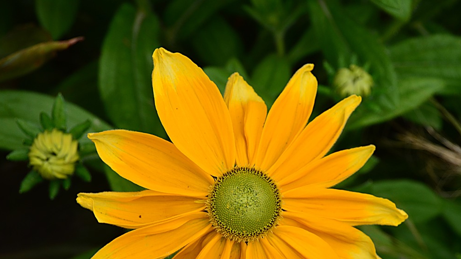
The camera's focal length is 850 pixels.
Of the surface at (5, 119) and the pollen disc, which sits deeper in the scene?
surface at (5, 119)
Of the surface at (432, 208) and the surface at (58, 179), which sits deeper in the scene?
surface at (432, 208)
Of the bud with green sepal @ (52, 151) and the surface at (437, 247), which sits deeper in the scene?
surface at (437, 247)
Kindly provide the distance between the bud with green sepal @ (52, 151) and the pollen disc @ (244, 204). (in cm) Digits only.
6.5
Work out how far the surface at (432, 208) is from the surface at (5, 119). (in cm) Digits only.
17.2
What's the 3D distance the surface at (437, 247) to the surface at (58, 179) in cm? Digits only.
17.4
